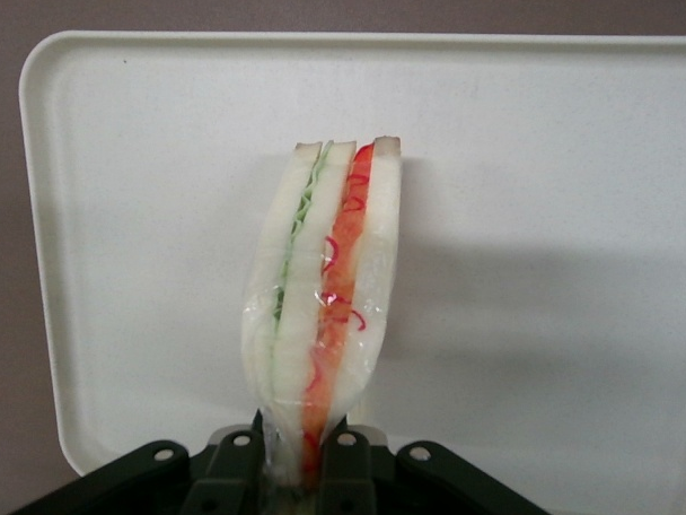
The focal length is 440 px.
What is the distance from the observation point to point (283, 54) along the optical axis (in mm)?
219

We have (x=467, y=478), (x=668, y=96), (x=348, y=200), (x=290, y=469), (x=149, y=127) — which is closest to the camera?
(x=467, y=478)

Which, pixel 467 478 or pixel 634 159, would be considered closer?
pixel 467 478

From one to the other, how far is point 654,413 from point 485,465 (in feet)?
0.305

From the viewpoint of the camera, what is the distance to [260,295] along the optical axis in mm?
140

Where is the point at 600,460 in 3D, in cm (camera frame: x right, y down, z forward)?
(14.2, 11.2, 23.9)

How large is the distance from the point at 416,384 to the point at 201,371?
5.00 inches

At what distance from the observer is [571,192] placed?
0.214m

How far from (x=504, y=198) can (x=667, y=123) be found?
7.8 centimetres

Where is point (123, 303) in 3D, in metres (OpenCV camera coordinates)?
(-0.130, 0.027, 0.257)

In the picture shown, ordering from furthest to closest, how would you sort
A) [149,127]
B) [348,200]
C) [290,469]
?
1. [149,127]
2. [348,200]
3. [290,469]

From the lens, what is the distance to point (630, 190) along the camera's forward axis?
0.691ft

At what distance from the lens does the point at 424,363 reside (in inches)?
9.47

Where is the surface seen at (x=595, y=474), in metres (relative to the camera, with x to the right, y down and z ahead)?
(0.140, 0.121, 0.241)

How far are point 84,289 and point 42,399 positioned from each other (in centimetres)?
8.7

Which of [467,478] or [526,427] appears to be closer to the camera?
[467,478]

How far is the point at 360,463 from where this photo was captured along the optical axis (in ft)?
0.347

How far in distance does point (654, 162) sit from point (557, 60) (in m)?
0.067

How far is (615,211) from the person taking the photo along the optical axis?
21.3 cm

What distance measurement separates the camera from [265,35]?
21.3 centimetres

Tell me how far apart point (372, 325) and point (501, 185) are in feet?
0.401

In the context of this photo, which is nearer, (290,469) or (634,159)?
(290,469)

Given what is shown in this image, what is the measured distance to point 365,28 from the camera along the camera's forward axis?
0.212m
